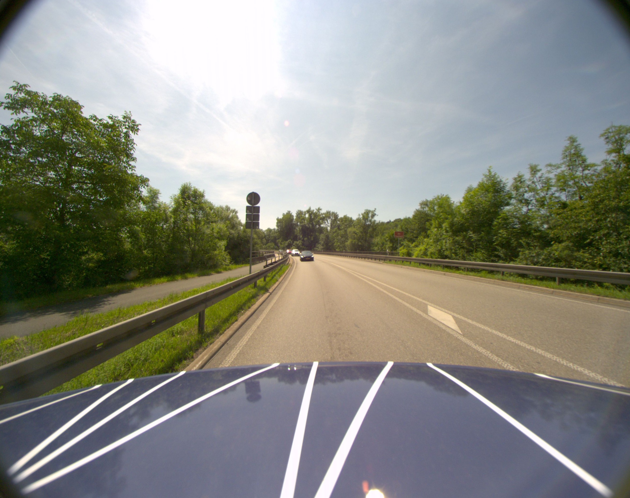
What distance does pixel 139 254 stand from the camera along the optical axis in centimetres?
1119

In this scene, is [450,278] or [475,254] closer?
[450,278]

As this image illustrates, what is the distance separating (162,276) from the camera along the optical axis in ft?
38.7

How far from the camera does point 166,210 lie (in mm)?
11787

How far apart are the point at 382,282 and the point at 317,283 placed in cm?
312

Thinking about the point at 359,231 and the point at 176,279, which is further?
the point at 359,231

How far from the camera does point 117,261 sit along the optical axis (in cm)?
1027

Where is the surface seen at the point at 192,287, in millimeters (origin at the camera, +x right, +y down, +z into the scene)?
(-5346, 1536, 9530)

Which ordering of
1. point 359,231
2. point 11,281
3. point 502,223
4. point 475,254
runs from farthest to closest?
point 359,231, point 475,254, point 502,223, point 11,281

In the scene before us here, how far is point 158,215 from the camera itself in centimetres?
1074

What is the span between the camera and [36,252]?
23.3 ft

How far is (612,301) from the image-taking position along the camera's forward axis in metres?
5.53

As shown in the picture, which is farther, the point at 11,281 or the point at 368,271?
the point at 368,271

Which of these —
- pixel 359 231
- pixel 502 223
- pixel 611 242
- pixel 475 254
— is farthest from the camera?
pixel 359 231

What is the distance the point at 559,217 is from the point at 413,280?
319 inches

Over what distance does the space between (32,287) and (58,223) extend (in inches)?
91.2

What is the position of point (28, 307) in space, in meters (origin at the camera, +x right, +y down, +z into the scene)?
(-7.91, 1.53, 6.08)

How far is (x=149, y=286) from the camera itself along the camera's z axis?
30.2 ft

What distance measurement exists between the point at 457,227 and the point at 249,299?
1651 centimetres

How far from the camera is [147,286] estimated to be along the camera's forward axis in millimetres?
9320

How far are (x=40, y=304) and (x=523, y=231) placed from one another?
20.6 meters

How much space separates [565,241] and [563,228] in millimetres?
536

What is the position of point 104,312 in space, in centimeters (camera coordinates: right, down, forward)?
(-572, 166, 599)
